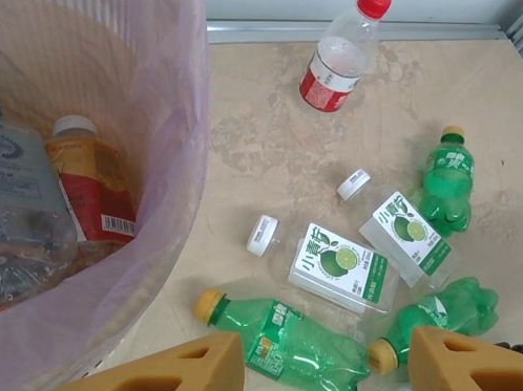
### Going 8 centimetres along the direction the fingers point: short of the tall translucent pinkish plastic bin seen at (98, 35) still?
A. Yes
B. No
A

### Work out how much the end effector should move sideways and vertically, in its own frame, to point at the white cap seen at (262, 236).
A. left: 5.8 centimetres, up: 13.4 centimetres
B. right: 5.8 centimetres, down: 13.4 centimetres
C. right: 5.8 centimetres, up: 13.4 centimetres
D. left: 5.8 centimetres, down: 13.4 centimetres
D

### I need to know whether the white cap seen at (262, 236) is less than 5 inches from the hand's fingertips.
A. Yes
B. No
B

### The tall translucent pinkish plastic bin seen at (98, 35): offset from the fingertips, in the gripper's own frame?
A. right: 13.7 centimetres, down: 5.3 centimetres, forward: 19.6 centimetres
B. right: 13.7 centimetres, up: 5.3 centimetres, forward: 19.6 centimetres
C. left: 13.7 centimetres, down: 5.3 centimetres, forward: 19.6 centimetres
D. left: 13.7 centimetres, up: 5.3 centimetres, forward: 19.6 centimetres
D

